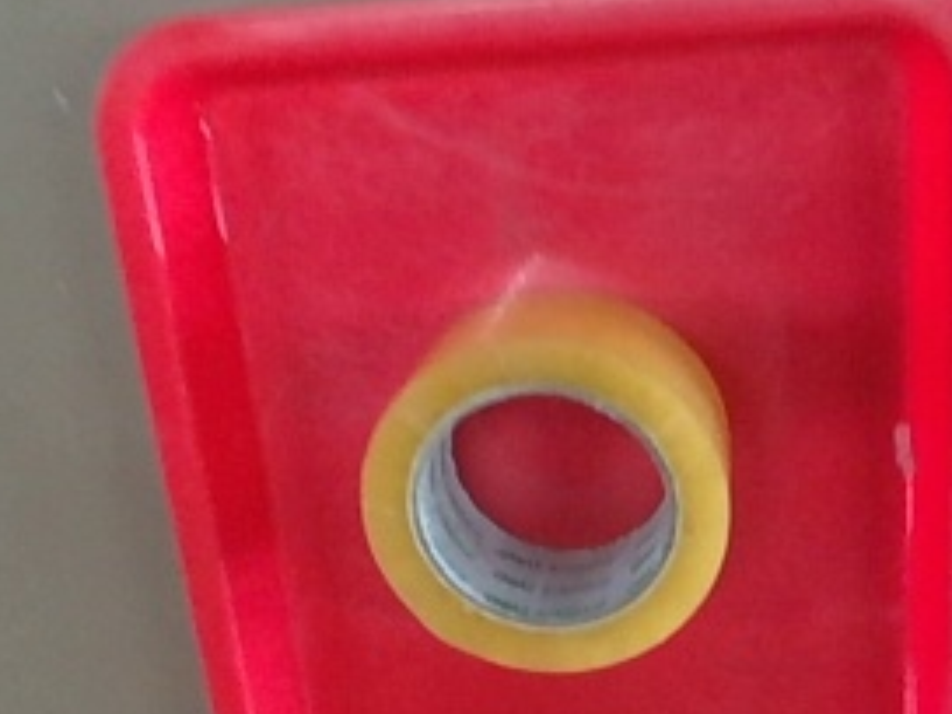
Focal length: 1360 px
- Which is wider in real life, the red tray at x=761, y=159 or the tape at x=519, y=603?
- The red tray.
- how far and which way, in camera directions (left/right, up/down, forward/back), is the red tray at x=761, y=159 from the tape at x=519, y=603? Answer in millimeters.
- 74 mm right, 138 mm up, 20 mm back.
